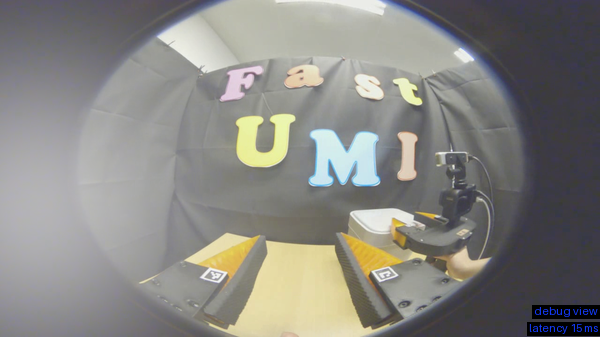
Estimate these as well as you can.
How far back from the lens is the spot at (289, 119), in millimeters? 768
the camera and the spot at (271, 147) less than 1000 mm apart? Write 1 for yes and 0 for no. 1
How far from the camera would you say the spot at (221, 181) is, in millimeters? 792
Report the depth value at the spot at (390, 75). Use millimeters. 716
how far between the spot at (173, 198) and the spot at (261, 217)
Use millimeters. 686
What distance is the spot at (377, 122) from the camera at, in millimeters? 730
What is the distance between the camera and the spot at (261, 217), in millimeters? 781
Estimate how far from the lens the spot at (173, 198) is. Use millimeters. 785
